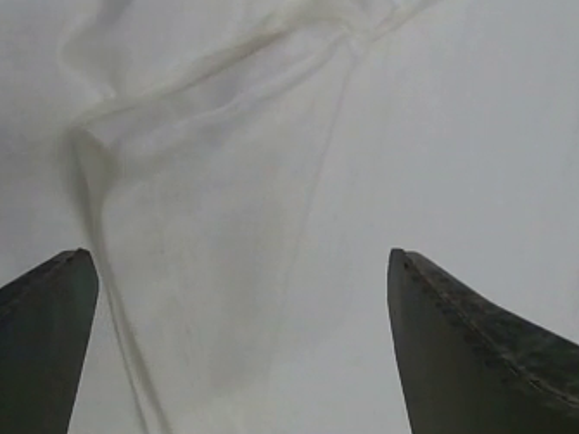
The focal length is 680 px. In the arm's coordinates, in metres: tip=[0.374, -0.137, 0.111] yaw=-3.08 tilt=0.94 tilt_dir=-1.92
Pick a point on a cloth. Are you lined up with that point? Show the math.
Cloth: at (472, 16)
Where the gripper would land if lowered vertically: (129, 226)
Error right in the image ≈ 0.150 m
Error up in the image ≈ 0.081 m
Image right, in the arm's axes = (cos(yaw), sin(yaw)) = (cos(-3.08), sin(-3.08)) = (-0.998, -0.062)
Image up, in the arm's axes = (-sin(yaw), cos(yaw)) = (0.062, -0.998)
Move = error right × image right + error up × image up = 0.150 × (-0.998, -0.062) + 0.081 × (0.062, -0.998) = (-0.145, -0.090) m
Goal = tip + move = (0.374, -0.137) + (-0.145, -0.090) = (0.229, -0.227) m
Length of the move = √((-0.145)² + (-0.090)²) = 0.171 m
Lined up (within 0.02 m)? 0.171 ≥ 0.02, so no
